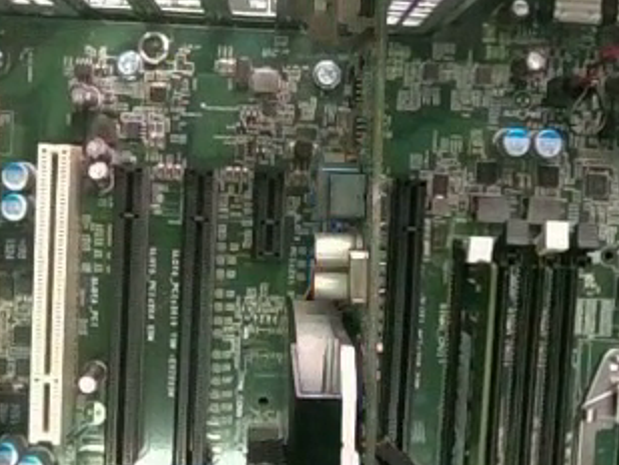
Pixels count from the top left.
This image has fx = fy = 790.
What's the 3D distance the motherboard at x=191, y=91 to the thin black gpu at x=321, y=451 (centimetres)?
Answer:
13.6 centimeters
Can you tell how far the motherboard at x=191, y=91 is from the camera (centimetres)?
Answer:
23.4 centimeters
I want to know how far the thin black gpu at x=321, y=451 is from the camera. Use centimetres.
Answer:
12.8 centimeters
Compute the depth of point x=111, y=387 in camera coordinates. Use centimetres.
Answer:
23.4 centimeters
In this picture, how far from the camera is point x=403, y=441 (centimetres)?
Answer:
24.1 centimeters
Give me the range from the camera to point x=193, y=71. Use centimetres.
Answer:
23.3 centimeters
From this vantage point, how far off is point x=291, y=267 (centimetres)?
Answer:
23.7 centimeters
